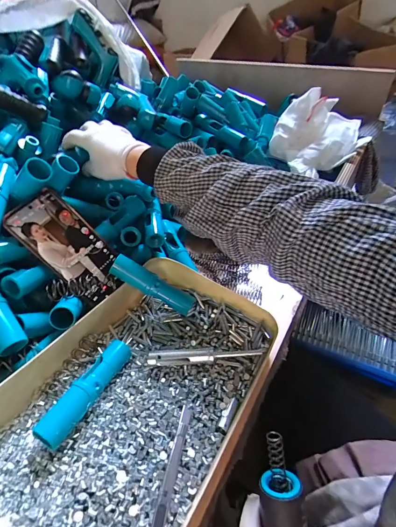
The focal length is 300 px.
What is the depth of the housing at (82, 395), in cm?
32.1
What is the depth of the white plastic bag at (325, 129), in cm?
57.5
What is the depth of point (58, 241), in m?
0.38
